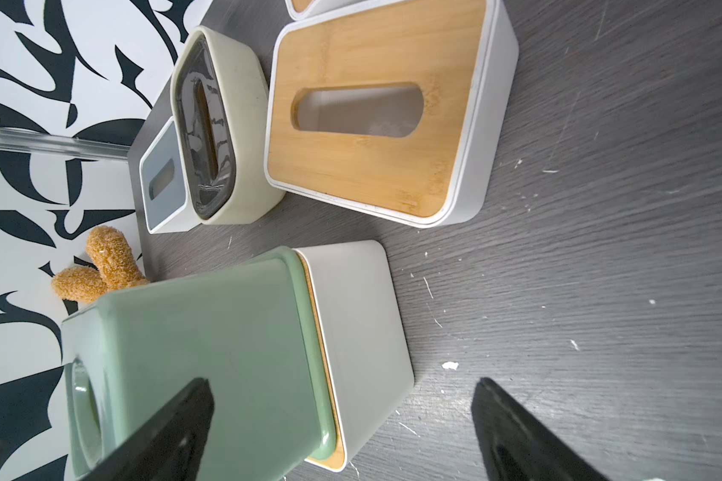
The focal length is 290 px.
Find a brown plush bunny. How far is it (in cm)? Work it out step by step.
Location: (81, 283)
Endpoints: (54, 291), (130, 250)
Span in the image = sqrt((130 - 54)^2 + (291 - 250)^2) = 86 px
Physical span: about 17.4 cm
Depth = focal length * physical span / span in the image = 290 * 17.4 / 86 = 58.7 cm
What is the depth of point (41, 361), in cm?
59.7
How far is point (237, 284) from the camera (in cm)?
14.9
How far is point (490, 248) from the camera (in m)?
0.20
